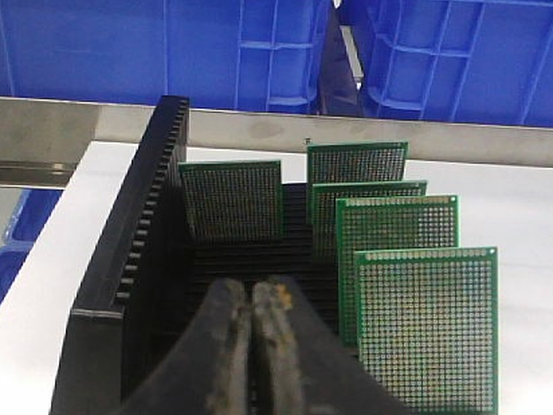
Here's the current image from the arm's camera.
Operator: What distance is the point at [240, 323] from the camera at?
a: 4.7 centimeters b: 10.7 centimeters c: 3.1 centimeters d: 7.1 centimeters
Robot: b
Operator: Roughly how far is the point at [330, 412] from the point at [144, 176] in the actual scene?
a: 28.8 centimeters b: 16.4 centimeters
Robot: a
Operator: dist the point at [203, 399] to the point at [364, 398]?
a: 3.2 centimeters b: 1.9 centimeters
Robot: b
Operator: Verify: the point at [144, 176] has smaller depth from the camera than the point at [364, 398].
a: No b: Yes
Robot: a
